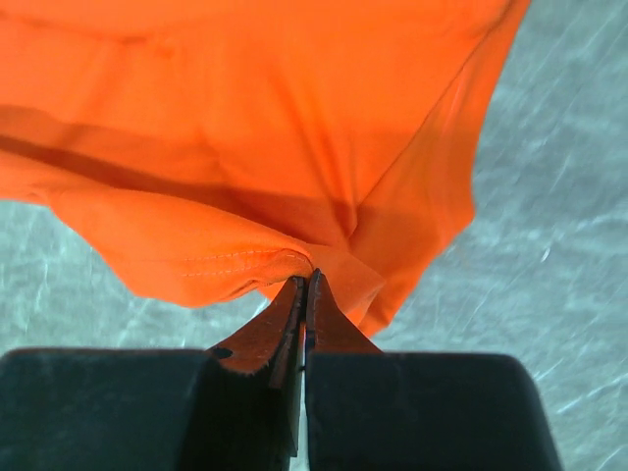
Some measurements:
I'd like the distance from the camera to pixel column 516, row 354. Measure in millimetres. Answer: 318mm
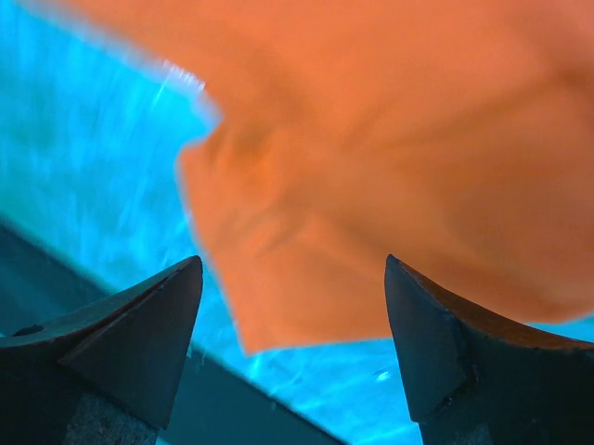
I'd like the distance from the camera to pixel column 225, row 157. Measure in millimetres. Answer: 220mm
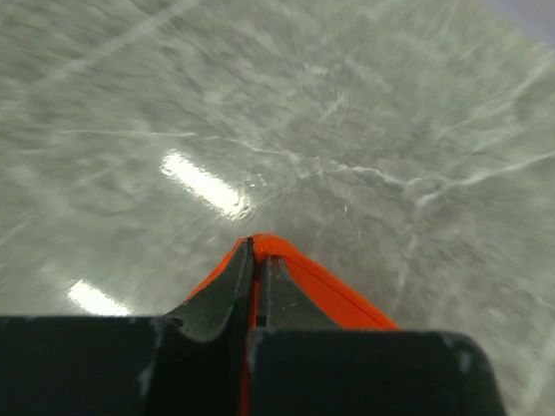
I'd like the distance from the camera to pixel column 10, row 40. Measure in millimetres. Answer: 267mm
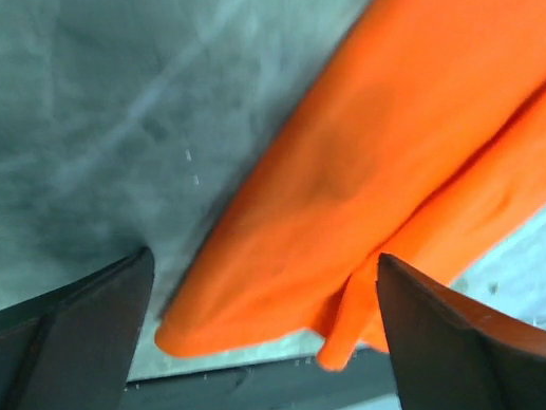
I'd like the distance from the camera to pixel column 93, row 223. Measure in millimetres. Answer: 130mm
